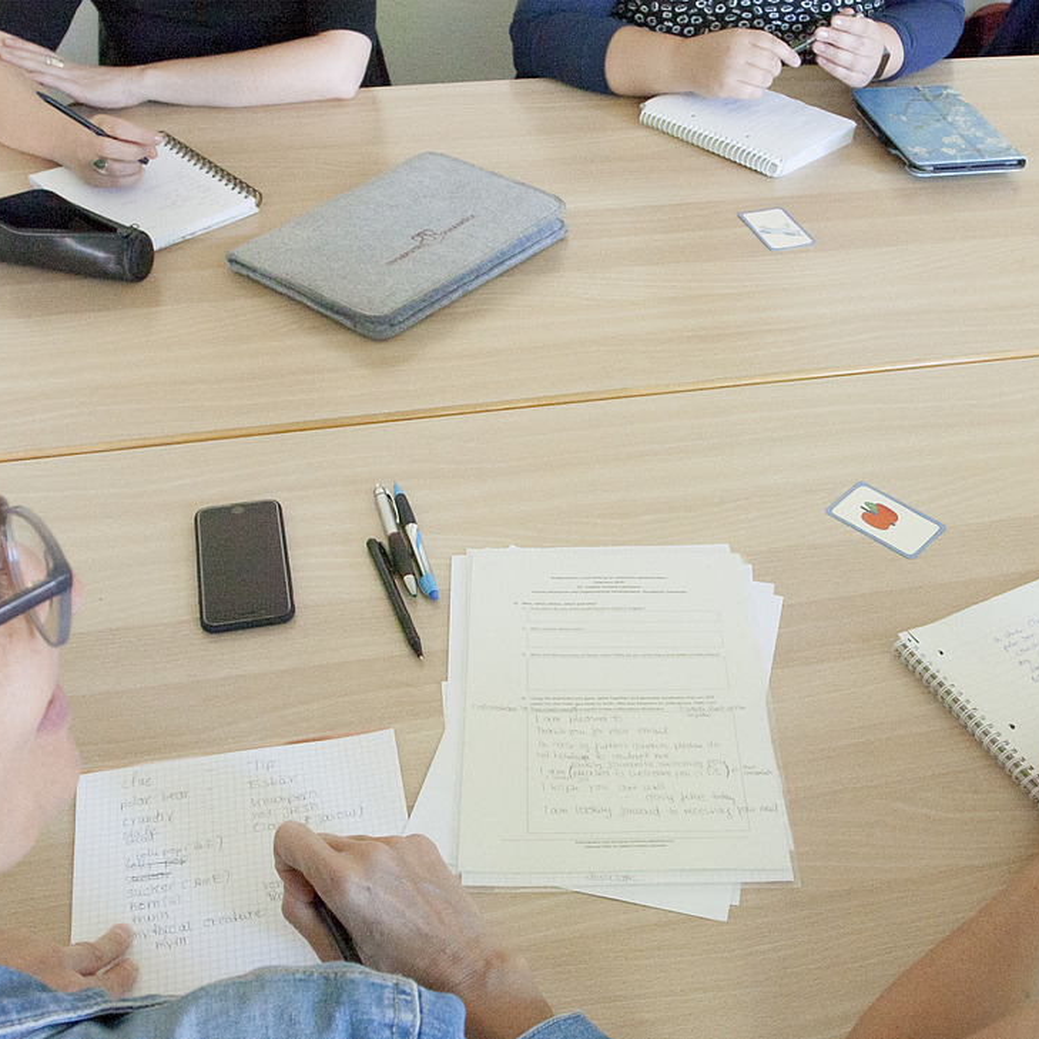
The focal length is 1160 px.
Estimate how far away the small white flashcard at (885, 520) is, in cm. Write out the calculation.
Opposite edges: (842, 494), (930, 543)
True size across the line of sight ≈ 9.3 cm
Apparent size = sqrt((930 - 842)^2 + (543 - 494)^2) = 101 px
Depth = focal length * true size / apparent size = 1160 * 9.3 / 101 = 106.8 cm
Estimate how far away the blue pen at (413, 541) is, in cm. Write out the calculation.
Opposite edges: (396, 483), (433, 600)
True size across the line of sight ≈ 10.9 cm
Apparent size = sqrt((433 - 396)^2 + (600 - 483)^2) = 123 px
Depth = focal length * true size / apparent size = 1160 * 10.9 / 123 = 102.8 cm
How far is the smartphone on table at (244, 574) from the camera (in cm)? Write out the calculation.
Opposite edges: (233, 503), (248, 628)
True size across the line of sight ≈ 10.9 cm
Apparent size = sqrt((248 - 233)^2 + (628 - 503)^2) = 126 px
Depth = focal length * true size / apparent size = 1160 * 10.9 / 126 = 100.3 cm
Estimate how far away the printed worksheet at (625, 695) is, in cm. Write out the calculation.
Opposite edges: (621, 546), (621, 881)
True size across the line of sight ≈ 26.0 cm
Apparent size = 881 - 546 = 335 px
Depth = focal length * true size / apparent size = 1160 * 26.0 / 335 = 90.0 cm
